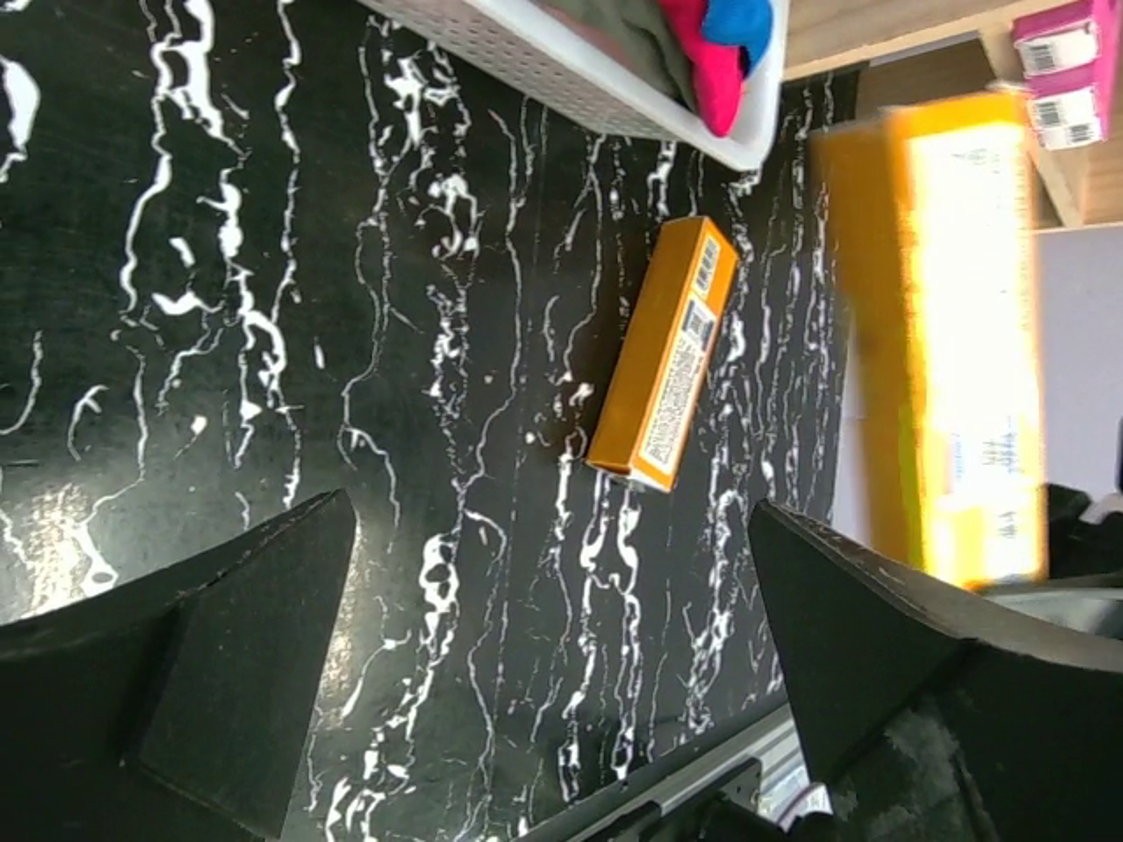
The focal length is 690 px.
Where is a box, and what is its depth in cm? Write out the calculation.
Pixel: (672, 328)
Edge pixels: (627, 336), (705, 361)
Size in pixels = √((705 - 627)² + (361 - 336)²) = 82 px
True size ≈ 5.7 cm
Distance from the camera = focal length · true size / size in pixels = 690 · 5.7 / 82 = 48.0 cm
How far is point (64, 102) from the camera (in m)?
0.233
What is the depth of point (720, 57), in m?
0.289
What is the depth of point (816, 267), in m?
0.706
